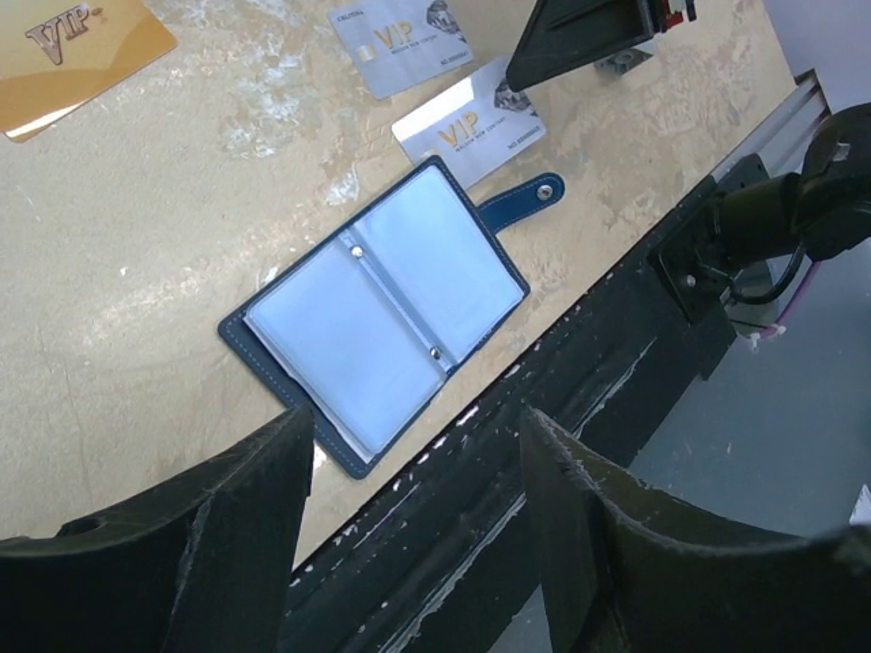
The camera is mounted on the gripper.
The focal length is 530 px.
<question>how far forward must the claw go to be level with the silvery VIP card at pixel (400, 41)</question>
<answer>~10.0 inches</answer>
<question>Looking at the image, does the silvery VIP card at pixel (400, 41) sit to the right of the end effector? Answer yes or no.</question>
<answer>no</answer>
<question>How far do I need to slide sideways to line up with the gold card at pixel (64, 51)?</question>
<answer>left 6.0 inches</answer>
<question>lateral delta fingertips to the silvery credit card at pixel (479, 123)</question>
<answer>right 1.3 inches</answer>
